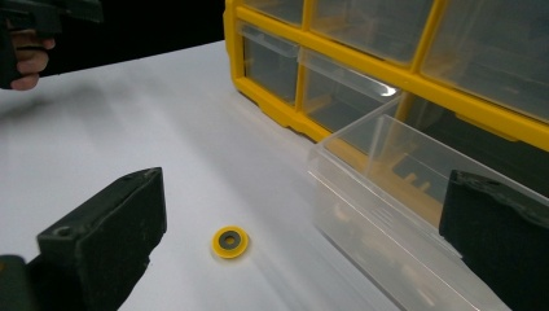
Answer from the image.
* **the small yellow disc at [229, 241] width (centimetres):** 2.9
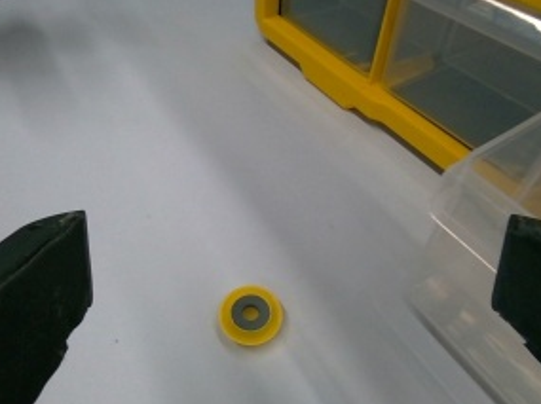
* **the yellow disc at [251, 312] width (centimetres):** 2.9
